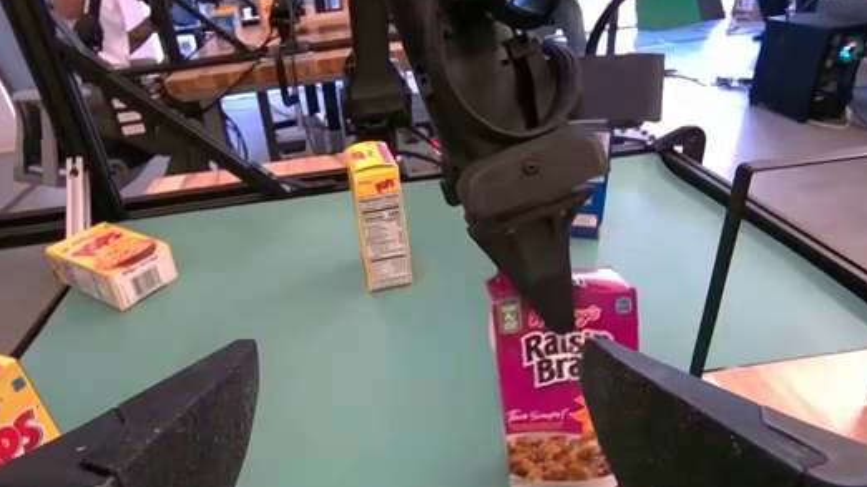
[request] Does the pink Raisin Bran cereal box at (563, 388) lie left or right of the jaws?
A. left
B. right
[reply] B
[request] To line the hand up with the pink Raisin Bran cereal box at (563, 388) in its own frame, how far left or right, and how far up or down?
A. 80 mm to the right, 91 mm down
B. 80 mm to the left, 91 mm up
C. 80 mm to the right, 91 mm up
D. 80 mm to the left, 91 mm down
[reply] A
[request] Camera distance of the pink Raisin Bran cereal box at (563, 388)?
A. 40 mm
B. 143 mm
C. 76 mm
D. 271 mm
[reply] D
